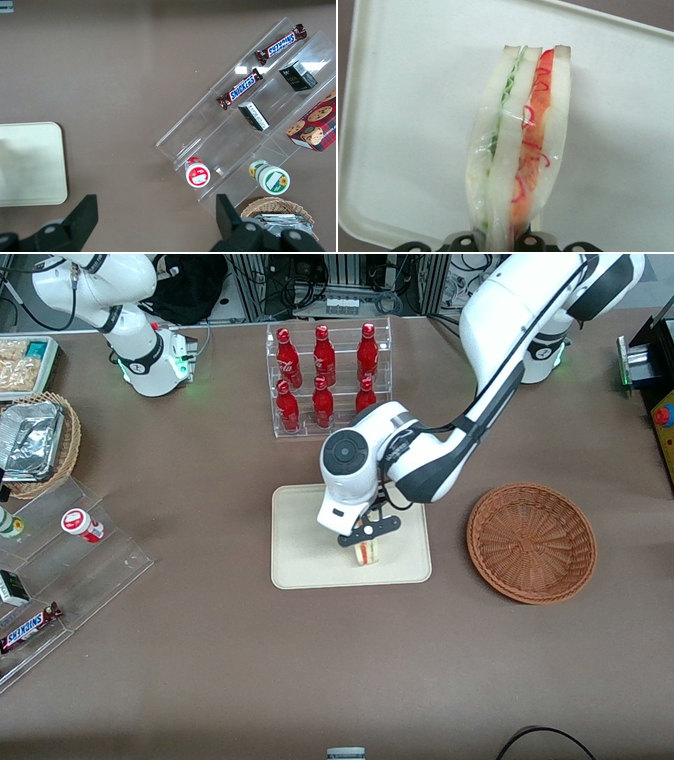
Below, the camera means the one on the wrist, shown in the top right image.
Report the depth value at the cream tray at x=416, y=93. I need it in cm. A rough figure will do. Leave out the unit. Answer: 27
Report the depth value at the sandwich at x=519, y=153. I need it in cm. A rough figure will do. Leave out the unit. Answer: 16
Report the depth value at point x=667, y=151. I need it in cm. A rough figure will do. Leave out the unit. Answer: 24
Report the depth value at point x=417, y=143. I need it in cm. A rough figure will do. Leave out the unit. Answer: 28
